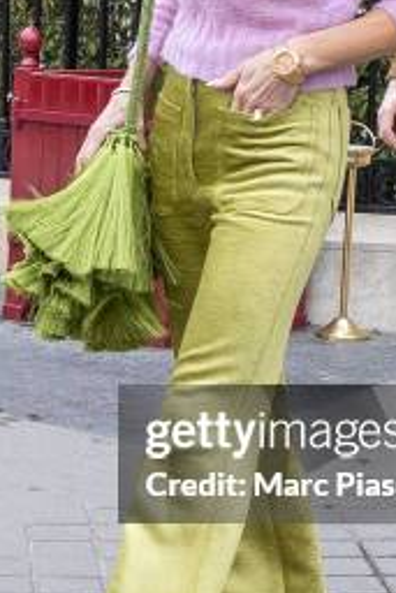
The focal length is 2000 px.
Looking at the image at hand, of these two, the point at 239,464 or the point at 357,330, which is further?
the point at 357,330

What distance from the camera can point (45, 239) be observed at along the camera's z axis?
10.5 ft

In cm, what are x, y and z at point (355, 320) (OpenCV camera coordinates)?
(63, 10, 797)

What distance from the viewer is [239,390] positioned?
303 cm

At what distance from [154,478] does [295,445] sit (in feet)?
1.38

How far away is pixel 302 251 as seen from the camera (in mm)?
3089

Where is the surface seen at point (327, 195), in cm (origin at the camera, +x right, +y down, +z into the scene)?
(20, -16, 315)

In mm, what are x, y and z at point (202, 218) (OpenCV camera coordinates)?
(7, -125, 3207)

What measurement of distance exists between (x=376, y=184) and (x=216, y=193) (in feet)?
17.3

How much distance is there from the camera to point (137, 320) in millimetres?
3248

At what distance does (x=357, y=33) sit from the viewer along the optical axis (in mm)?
3085

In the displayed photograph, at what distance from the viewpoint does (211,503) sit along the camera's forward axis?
9.92 ft

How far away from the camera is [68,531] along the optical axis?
4981 mm

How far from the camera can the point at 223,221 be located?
309cm

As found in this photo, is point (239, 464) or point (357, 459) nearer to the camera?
point (239, 464)

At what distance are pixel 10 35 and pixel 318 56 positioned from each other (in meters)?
6.38

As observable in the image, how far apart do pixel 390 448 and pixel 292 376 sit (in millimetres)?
851

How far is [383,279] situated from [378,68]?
941 mm

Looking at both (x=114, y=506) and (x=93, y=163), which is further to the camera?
(x=114, y=506)

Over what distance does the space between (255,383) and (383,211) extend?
5.31 metres

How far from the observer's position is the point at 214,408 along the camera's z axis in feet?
9.91

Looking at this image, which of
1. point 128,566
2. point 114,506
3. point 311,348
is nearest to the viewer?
point 128,566

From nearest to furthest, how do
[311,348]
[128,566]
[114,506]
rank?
1. [128,566]
2. [114,506]
3. [311,348]
